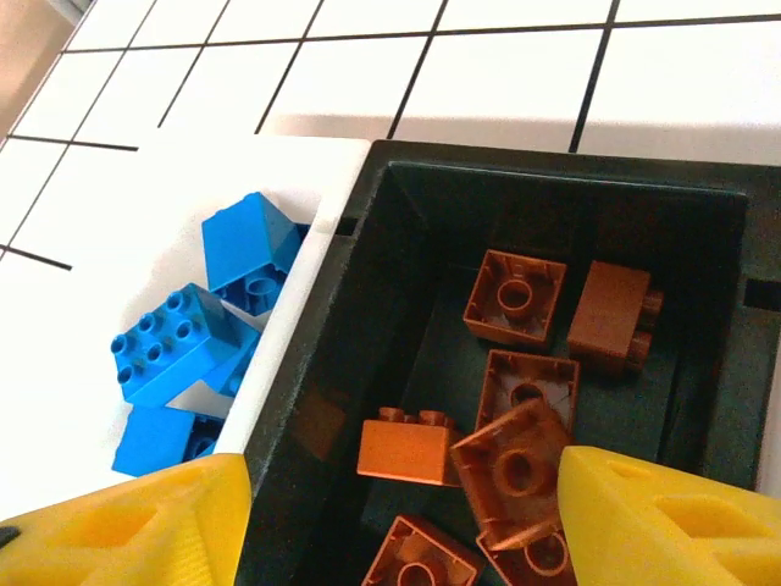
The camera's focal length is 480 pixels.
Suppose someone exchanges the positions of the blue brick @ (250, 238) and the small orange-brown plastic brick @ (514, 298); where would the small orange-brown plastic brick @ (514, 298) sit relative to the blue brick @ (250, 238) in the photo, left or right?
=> left
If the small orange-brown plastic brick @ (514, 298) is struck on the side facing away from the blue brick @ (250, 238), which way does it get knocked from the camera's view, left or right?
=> left
